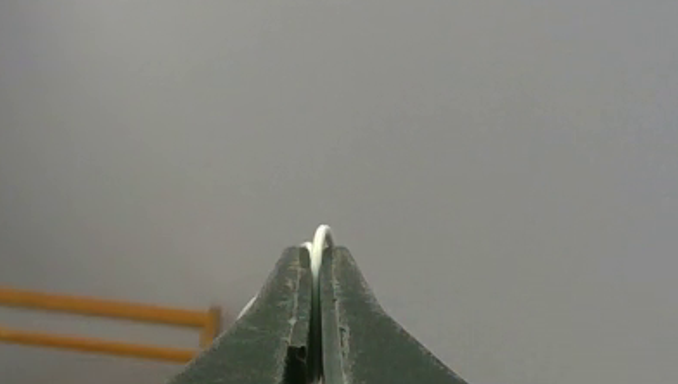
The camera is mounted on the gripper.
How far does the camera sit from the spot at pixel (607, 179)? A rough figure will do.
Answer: 626 millimeters
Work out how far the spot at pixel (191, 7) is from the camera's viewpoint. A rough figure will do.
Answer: 776 millimeters
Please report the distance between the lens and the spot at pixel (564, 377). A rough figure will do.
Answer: 676 millimeters
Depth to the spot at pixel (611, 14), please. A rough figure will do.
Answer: 601 millimeters
